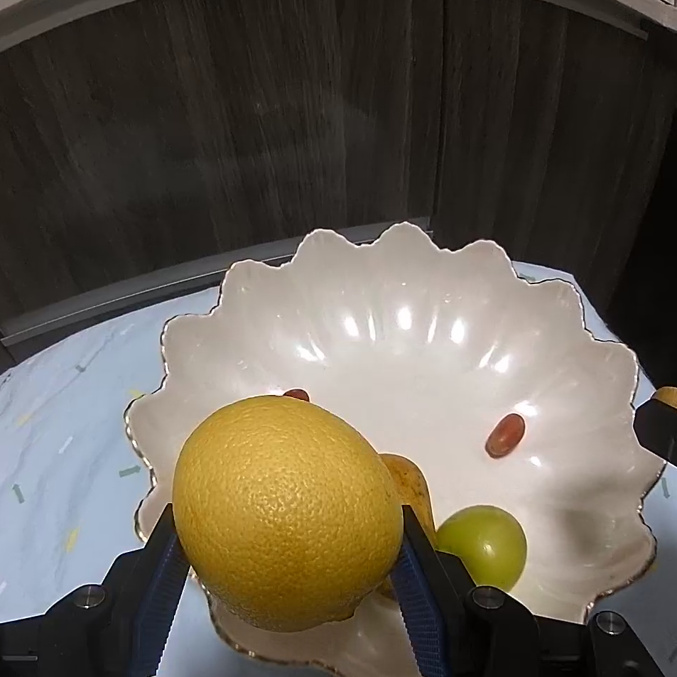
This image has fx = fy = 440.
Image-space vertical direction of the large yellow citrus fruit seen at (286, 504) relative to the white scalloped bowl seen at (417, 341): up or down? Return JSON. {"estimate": "down"}
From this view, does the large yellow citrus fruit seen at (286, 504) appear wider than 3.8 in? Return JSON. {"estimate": false}
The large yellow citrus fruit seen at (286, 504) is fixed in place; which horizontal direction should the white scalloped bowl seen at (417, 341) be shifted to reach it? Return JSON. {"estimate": "left"}
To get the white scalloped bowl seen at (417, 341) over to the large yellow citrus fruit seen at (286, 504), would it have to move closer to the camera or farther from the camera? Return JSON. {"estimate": "closer"}
